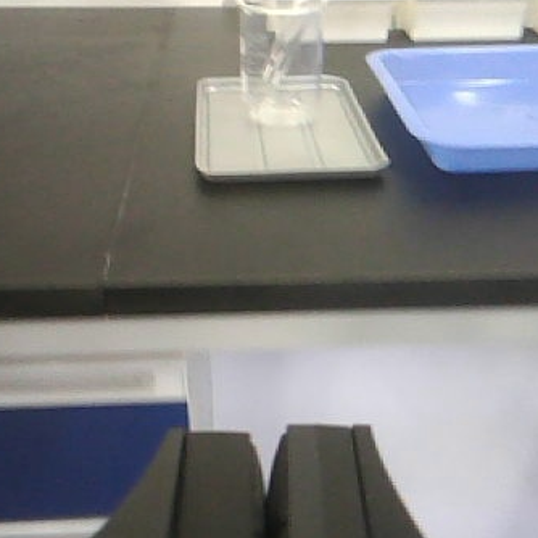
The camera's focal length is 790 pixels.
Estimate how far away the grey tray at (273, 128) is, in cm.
65.8
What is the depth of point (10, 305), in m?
0.464
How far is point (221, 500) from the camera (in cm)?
10.5
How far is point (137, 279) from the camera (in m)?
0.465
